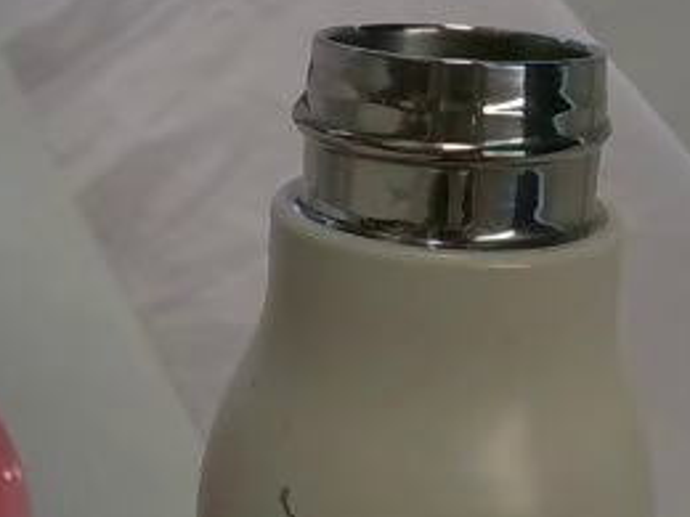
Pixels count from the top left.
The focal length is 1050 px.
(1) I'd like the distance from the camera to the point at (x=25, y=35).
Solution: About 0.740m from the camera.
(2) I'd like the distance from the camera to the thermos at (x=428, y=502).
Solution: About 0.133m from the camera.
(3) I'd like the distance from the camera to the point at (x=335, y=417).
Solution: About 0.136m from the camera.
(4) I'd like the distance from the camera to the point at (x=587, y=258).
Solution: About 0.134m from the camera.
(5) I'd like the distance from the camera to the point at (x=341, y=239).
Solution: About 0.132m from the camera.
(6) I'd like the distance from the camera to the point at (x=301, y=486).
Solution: About 0.138m from the camera.
